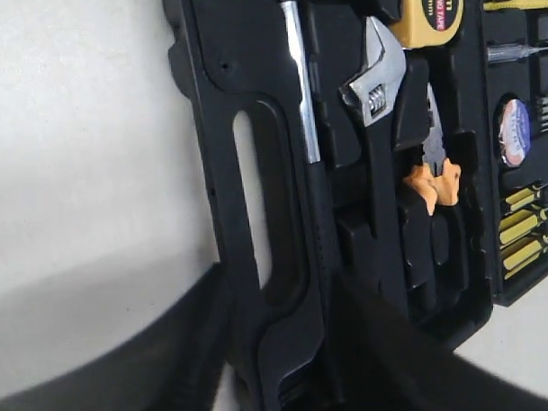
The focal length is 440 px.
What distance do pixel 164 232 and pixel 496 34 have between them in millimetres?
277

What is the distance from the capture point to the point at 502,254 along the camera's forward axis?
36.6 centimetres

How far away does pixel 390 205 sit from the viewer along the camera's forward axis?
0.855 feet

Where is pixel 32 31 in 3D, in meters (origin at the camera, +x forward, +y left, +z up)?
(0.163, 0.090, 0.065)

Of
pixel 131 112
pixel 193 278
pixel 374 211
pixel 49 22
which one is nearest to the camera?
pixel 49 22

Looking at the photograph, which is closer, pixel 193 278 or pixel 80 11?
pixel 80 11

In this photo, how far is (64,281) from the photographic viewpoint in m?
0.178

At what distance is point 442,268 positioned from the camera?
0.329m

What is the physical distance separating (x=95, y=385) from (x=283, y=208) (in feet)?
0.522

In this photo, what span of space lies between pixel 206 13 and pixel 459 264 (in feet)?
0.823

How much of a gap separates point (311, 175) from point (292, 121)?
32 mm

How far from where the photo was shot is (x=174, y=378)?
0.065 meters

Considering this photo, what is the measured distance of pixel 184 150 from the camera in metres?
0.204

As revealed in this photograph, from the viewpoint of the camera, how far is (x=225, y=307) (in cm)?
10.5

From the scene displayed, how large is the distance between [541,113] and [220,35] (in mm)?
329

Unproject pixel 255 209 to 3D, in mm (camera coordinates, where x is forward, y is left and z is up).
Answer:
(227, 10, -2)

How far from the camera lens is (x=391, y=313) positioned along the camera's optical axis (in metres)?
0.090

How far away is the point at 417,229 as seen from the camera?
27.7cm

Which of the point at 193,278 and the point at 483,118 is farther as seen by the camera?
the point at 483,118

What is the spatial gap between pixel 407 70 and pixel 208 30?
0.136 meters

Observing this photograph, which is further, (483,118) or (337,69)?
(483,118)

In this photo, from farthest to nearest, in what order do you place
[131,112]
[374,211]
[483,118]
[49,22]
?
[483,118]
[374,211]
[131,112]
[49,22]

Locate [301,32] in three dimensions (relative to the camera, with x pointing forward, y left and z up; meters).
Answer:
(0.215, -0.014, 0.085)
